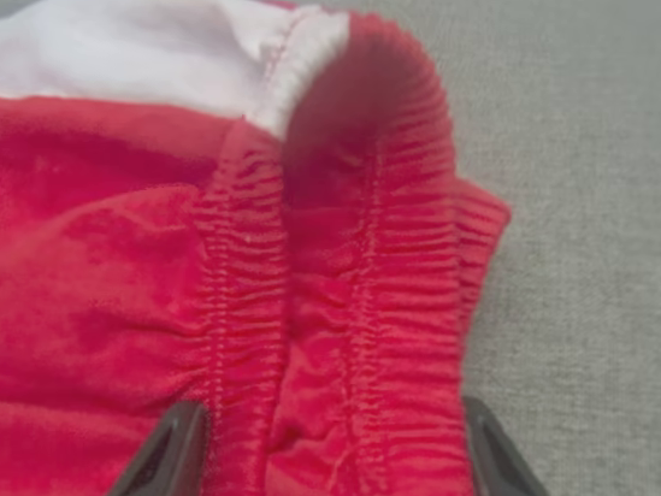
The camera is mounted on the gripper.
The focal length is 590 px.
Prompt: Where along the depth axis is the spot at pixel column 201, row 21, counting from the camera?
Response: About 13.9 cm.

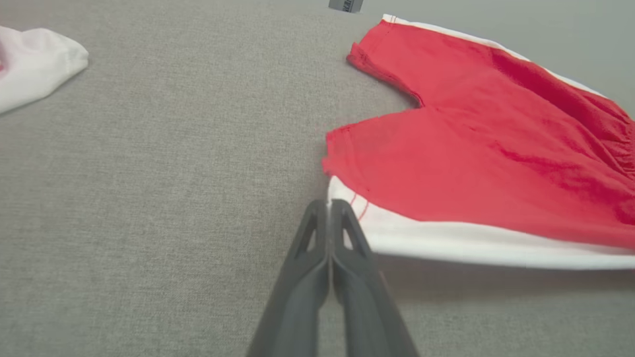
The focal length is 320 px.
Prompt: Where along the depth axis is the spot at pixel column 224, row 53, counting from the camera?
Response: About 29.1 cm.

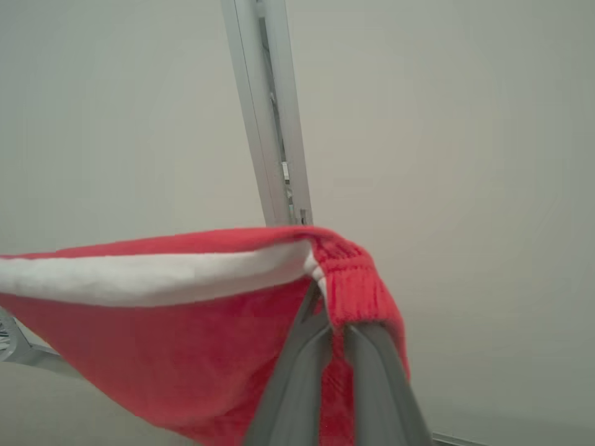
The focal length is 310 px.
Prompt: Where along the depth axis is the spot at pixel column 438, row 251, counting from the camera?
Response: About 37.8 cm.

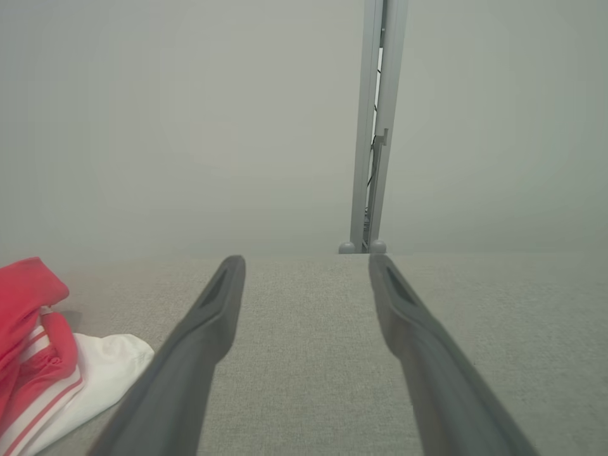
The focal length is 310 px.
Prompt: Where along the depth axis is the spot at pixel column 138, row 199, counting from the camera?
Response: About 69.8 cm.

